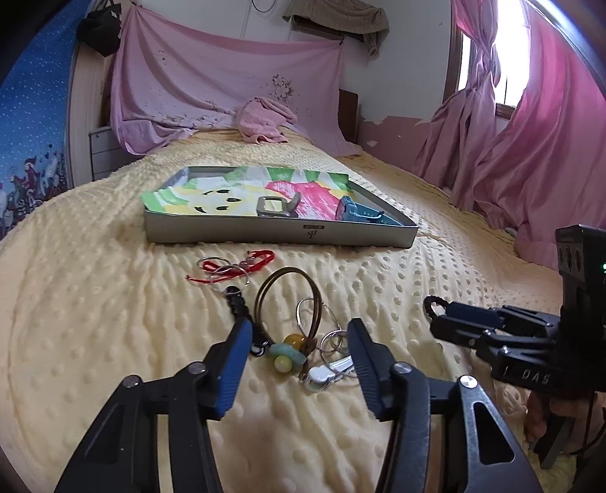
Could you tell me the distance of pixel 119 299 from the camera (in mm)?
137

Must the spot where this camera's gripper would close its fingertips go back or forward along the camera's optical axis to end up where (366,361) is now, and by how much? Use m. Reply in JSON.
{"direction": "back", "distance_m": 0.046}

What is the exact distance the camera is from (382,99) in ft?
4.419

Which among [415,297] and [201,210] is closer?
[415,297]

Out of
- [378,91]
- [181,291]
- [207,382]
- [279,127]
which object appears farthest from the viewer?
[378,91]

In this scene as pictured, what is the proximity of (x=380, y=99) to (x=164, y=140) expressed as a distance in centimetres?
151.5

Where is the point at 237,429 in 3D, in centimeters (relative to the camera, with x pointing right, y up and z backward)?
(-3.3, -8.8, -9.9)

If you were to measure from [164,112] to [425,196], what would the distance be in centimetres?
143.9

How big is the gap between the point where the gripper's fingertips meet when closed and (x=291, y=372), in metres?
0.034

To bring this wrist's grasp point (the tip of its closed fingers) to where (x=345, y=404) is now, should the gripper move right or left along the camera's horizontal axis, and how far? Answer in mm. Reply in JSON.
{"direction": "right", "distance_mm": 28}

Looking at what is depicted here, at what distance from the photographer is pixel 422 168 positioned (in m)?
1.042

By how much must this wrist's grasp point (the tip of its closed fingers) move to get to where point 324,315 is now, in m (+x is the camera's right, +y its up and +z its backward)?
(0.019, -0.005, -0.049)

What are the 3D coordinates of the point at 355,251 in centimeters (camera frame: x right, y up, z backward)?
(6.7, 1.5, -27.2)

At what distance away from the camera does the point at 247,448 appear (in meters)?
0.091

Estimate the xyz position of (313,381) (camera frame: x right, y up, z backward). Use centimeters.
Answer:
(0.8, -7.3, -13.2)

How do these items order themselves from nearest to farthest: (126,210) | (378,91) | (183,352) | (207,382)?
(207,382)
(183,352)
(126,210)
(378,91)

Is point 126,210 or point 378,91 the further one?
point 378,91

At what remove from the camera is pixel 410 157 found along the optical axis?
1.216 m

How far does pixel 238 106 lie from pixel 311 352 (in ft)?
5.023

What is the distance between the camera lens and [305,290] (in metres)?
0.194

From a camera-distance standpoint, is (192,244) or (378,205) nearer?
(192,244)

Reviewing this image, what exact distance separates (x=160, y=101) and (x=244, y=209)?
1307 mm

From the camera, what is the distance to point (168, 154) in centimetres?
64.3

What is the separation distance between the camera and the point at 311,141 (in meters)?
1.267

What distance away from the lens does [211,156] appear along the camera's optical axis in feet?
2.058

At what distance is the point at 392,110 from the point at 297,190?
1.438 meters

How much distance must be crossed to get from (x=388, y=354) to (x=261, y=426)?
0.257 feet
